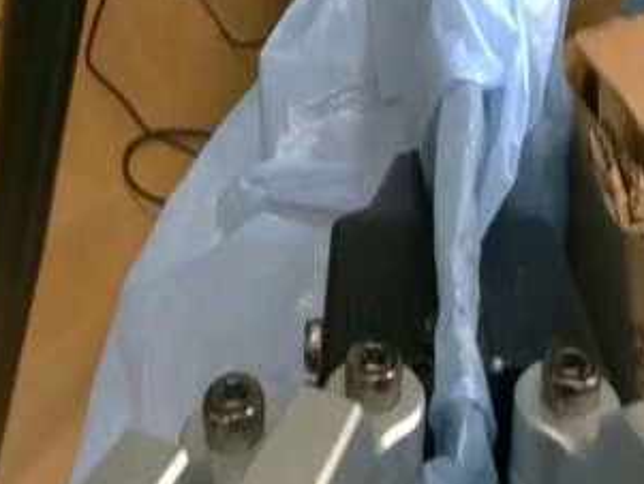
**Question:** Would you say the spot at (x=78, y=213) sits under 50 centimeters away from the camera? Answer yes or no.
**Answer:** no

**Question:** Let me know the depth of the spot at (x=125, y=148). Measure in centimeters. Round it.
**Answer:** about 111 centimeters

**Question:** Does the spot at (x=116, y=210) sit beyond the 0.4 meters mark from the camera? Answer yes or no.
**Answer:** yes

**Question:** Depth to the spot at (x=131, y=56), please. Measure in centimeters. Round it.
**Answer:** about 119 centimeters

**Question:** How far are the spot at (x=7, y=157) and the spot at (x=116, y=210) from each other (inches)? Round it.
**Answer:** about 23 inches

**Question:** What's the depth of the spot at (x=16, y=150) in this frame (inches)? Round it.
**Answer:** about 19 inches

